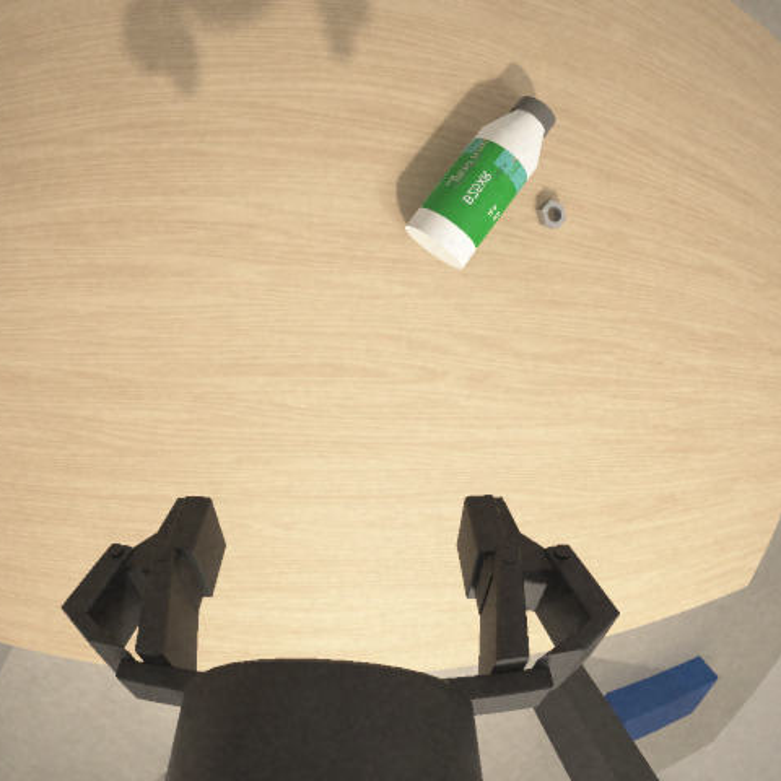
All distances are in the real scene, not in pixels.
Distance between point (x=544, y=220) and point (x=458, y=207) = 88 millimeters
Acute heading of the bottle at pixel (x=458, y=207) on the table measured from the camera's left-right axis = 53°
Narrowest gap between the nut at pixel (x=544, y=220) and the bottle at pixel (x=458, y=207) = 29 millimeters
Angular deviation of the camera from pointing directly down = 21°
